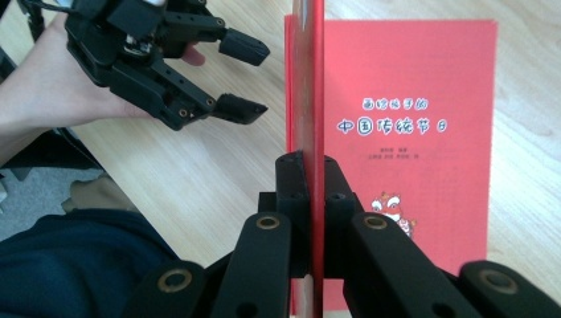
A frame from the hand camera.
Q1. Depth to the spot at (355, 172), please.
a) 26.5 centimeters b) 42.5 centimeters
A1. a

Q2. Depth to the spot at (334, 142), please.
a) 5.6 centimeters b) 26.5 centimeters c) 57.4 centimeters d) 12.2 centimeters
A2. b

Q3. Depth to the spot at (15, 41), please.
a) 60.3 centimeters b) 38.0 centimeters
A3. b

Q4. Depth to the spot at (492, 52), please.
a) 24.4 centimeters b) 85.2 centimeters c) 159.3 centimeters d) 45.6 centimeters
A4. a

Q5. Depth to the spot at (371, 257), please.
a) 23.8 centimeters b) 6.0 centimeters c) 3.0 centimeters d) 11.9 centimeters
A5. b

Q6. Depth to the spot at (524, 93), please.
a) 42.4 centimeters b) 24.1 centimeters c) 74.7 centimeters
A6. b

